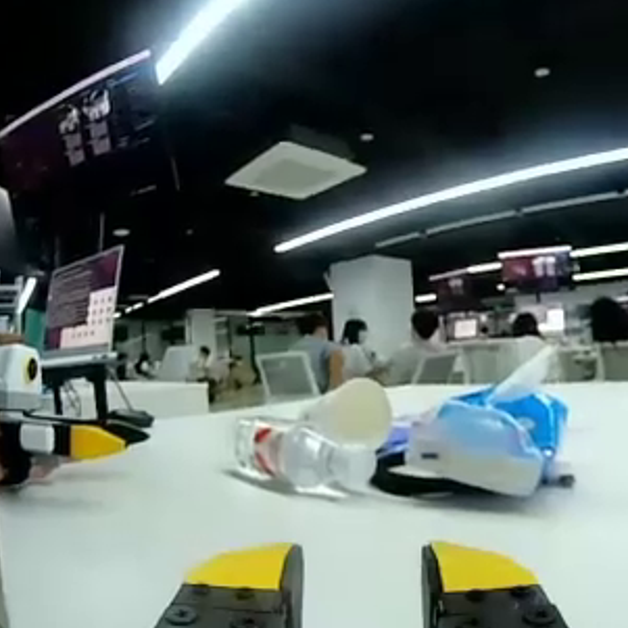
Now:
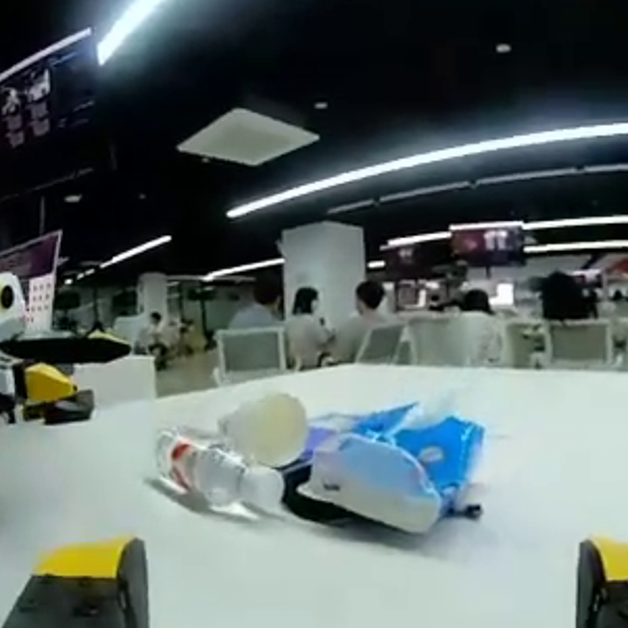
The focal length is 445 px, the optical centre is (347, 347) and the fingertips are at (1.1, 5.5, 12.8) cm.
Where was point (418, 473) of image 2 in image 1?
[519, 433]
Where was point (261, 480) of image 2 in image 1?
[354, 457]
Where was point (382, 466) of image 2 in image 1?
[483, 429]
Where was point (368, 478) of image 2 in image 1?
[468, 443]
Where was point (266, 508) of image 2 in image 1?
[354, 487]
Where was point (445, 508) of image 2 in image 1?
[541, 475]
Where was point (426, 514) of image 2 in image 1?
[528, 475]
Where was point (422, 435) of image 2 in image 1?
[513, 405]
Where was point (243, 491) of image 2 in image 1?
[333, 469]
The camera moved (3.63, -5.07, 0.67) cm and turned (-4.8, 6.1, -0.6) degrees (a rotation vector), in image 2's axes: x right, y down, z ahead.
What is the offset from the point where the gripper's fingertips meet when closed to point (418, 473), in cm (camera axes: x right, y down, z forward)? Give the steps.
In image 1: (519, 433)
Lens distortion: large, but it mostly cancels out here
With the camera's turn undone = (519, 433) rotated by (4.8, -6.1, 0.6) degrees = (464, 394)
Parallax in y = 394 - 473 = -79 px
Pixels from centre = 394 - 347 = 47 px
Depth = (focal length × move down - pixels from centre × move ahead) / parallax = (445 × (-5.07) - 47 × 0.67) / (-79) = (-2256.15 - 31.49) / (-79) = -2287.64 / (-79) = 29.0 cm
Right of the camera ≈ 4.8 cm
Down from the camera ≈ 8.5 cm
Offset = (right, down, depth) - fingertips = (4.8, 8.5, 29.0) - (1.1, 5.5, 12.8) = (3.7, 3.0, 16.2) cm
Would closing now pinch that exact spot? no
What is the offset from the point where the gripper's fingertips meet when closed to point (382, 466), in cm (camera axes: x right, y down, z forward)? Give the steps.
In image 1: (483, 429)
Lens distortion: small
With the camera's turn undone = (483, 429) rotated by (4.8, -6.1, 0.6) degrees = (431, 390)
Parallax in y = 390 - 466 = -76 px
Pixels from centre = 390 - 347 = 43 px
Depth = (focal length × move down - pixels from centre × move ahead) / parallax = (445 × (-5.07) - 43 × 0.67) / (-76) = (-2256.15 - 28.81) / (-76) = -2284.96 / (-76) = 30.1 cm
Right of the camera ≈ 2.5 cm
Down from the camera ≈ 8.2 cm
Offset = (right, down, depth) - fingertips = (2.5, 8.2, 30.1) - (1.1, 5.5, 12.8) = (1.4, 2.7, 17.3) cm
Would closing now pinch that exact spot? no
